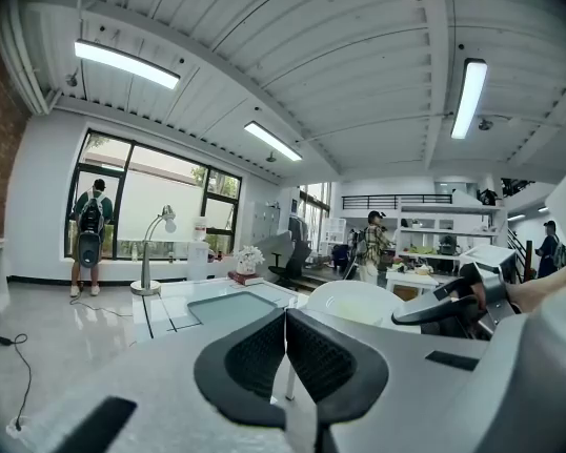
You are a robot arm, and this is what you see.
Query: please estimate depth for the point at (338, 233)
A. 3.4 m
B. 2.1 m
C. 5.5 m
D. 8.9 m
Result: C
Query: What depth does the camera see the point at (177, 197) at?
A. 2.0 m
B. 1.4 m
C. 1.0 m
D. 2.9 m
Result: D
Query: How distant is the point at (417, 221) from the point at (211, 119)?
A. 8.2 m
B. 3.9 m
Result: B
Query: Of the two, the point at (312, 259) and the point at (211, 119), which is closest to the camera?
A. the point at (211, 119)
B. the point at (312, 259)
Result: A
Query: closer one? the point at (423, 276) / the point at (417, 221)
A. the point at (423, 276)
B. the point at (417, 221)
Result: A
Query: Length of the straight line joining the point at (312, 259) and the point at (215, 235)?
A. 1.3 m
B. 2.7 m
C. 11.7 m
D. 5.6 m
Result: B
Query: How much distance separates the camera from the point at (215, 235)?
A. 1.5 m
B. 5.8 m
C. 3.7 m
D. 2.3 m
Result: C
